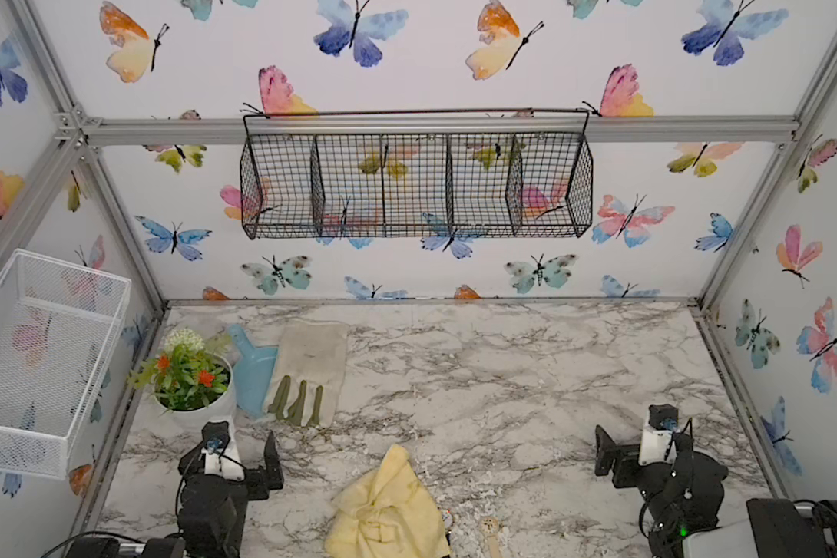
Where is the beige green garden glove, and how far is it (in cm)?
(312, 354), 111.9 cm
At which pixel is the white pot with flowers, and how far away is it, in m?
(191, 380), 0.895 m
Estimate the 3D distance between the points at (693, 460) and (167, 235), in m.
0.998
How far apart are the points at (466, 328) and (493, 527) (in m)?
0.427
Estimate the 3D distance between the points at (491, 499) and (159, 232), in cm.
80.5
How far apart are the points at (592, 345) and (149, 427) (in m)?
0.858
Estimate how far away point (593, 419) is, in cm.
105.6
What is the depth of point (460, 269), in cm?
120.2
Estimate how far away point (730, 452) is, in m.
1.005
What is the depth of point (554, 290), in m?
1.252
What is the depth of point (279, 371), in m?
1.093
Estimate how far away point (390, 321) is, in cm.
120.7
